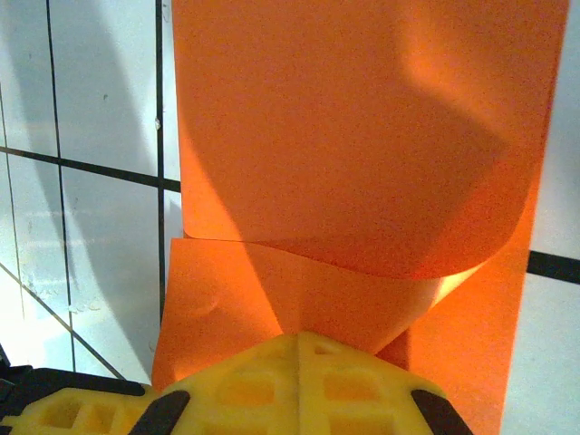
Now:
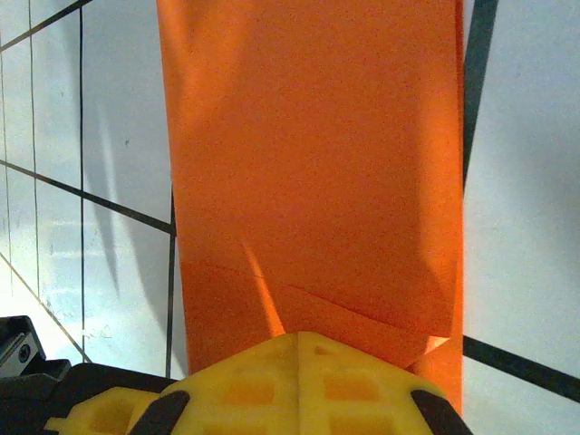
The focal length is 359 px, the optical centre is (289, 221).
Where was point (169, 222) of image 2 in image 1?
[157, 175]
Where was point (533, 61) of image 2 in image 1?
out of view
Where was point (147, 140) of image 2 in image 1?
[129, 92]
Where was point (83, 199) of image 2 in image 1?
[62, 168]
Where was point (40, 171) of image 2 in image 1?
[11, 144]
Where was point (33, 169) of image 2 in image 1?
[4, 143]
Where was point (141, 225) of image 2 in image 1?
[128, 185]
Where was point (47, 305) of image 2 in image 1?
[29, 287]
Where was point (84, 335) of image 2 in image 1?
[71, 311]
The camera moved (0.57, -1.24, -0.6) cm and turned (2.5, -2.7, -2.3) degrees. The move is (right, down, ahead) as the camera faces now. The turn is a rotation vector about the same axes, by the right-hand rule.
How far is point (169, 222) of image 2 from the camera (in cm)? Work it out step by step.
Same point in image 1: (157, 175)
Lens distortion: small
Without the rotation = (157, 175) rotated by (-2.5, 2.7, 2.3) degrees = (178, 187)
Parallax in y = 187 - 222 = -35 px
Pixels from centre = 187 - 221 = -34 px
Depth = (focal length * move down - pixels from centre * move ahead) / parallax = (359 * (-1.24) - (-34) * (-0.6)) / (-35) = (-445.16 - 20.4) / (-35) = -465.56 / (-35) = 13.3 cm
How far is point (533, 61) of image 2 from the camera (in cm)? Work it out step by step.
Same point in image 1: out of view, so can't triangulate
Estimated depth ≈ 5.8 cm
